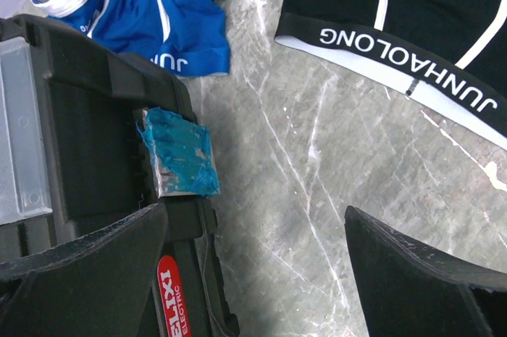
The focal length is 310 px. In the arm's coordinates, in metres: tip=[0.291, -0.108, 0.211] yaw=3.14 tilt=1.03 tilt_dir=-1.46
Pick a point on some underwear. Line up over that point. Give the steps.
Underwear: at (476, 56)
Spot straight below the gripper: (297, 215)
Offset right in the image ≈ 0.184 m
Offset up in the image ≈ 0.160 m
Image right, in the arm's axes = (cos(yaw), sin(yaw)) = (cos(3.14), sin(3.14)) = (-1.000, 0.002)
Image up, in the arm's axes = (-sin(yaw), cos(yaw)) = (-0.002, -1.000)
Move = offset right × image right + offset up × image up = 0.184 × (-1.000, 0.002) + 0.160 × (-0.002, -1.000) = (-0.184, -0.160) m
New position = tip + move = (0.291, -0.108) + (-0.184, -0.160) = (0.107, -0.268) m
Length of the move = √((-0.184)² + (-0.160)²) = 0.244 m
Lined up already (within 0.02 m)? 0.244 ≥ 0.02, so no
